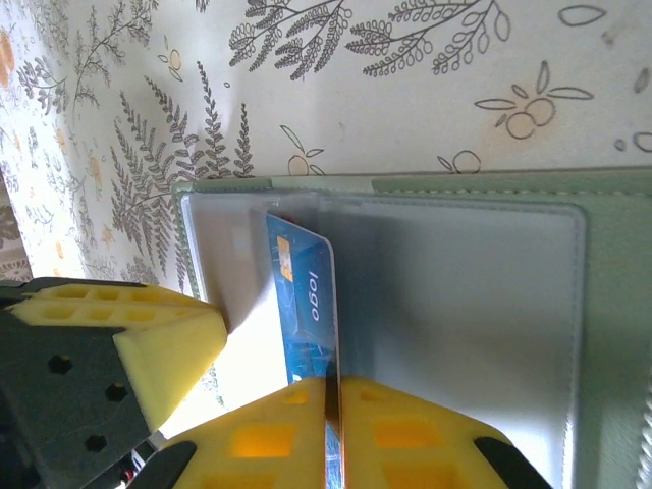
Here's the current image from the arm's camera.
How far into the scene is pixel (x=89, y=223), counting from the camera? Roughly is fine. Its depth is about 0.28 metres.
Work out which of pixel (x=132, y=205) and pixel (x=469, y=207) is closer to the camera. I'd say pixel (x=469, y=207).
If you stretched a string from pixel (x=440, y=362) straight to pixel (x=218, y=122), how long would it be? Roughly is fine. Around 0.11 metres.
What's farther from the viewpoint: pixel (x=440, y=362) or pixel (x=218, y=122)? Pixel (x=218, y=122), it's more distant.
closer to camera: pixel (x=495, y=168) or pixel (x=200, y=110)? Pretty sure it's pixel (x=495, y=168).
Can you measure pixel (x=495, y=168) to pixel (x=200, y=110)? Roughly is fine. About 0.11 metres apart.
What is the Euclidean distance between pixel (x=132, y=205) and pixel (x=89, y=223)? Roughly is fine. About 0.09 metres, straight-line.
